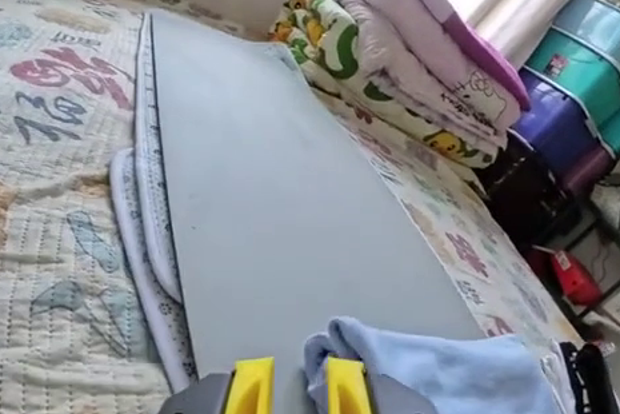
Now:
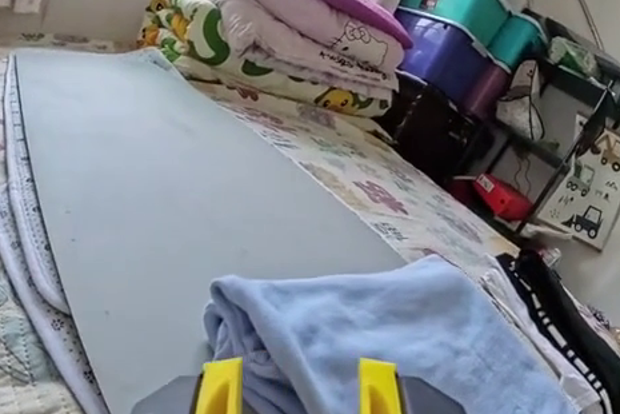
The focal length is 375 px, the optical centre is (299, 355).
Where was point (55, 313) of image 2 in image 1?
[165, 296]
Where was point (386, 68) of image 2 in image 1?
[499, 125]
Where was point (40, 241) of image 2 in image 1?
[161, 219]
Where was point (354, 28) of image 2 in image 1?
[479, 78]
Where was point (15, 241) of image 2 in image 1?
[135, 210]
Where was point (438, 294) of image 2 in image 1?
[513, 377]
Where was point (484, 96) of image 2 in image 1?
[584, 175]
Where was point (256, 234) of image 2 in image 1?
[358, 268]
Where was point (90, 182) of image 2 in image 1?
[214, 171]
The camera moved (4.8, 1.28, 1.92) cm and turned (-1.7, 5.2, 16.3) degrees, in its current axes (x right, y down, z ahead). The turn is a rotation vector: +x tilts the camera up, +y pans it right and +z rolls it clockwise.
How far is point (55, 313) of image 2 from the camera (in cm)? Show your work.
Same point in image 1: (165, 296)
Lens distortion: too large to triangulate
Estimated depth ≈ 25.8 cm
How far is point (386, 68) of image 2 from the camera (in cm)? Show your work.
Same point in image 1: (499, 125)
Lens distortion: too large to triangulate
Estimated depth ≈ 126.5 cm
